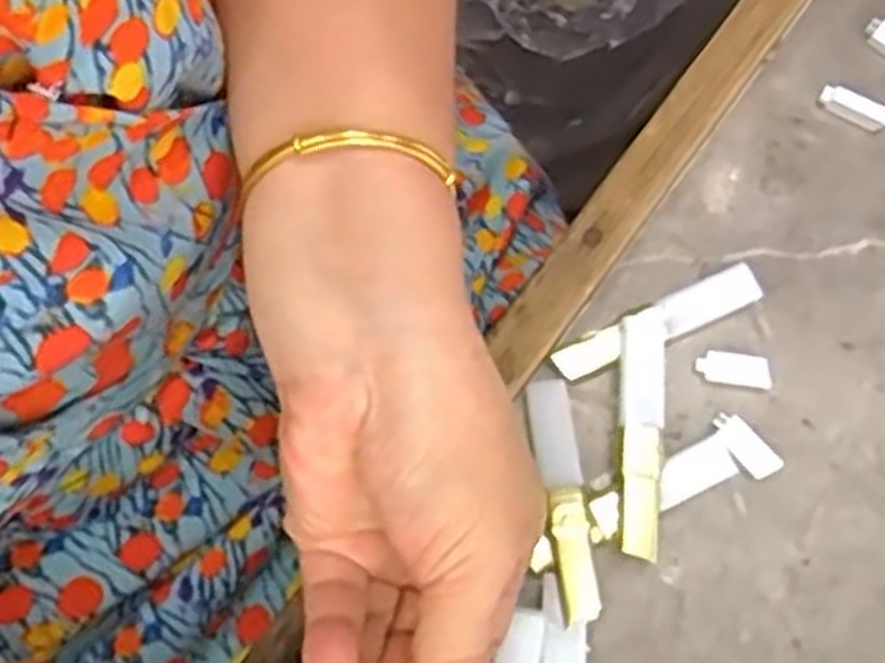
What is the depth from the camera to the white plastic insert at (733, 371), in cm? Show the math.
Opposite edges: (694, 365), (771, 375)
Real size across the line of sight ≈ 2.7 cm
Size in the image = √((771 - 694)² + (375 - 365)²) = 78 px
Focal length ≈ 1000 px
Distance = focal length · real size / size in the image = 1000 · 2.7 / 78 = 34.6 cm
